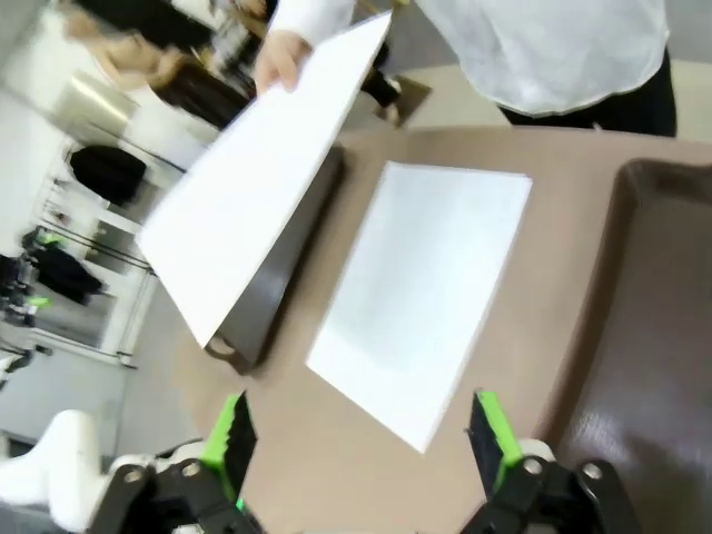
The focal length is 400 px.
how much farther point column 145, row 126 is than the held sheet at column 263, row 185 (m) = 3.3
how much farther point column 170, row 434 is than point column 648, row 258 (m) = 2.5
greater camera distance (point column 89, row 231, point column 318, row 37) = point column 89, row 231
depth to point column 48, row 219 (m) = 3.1
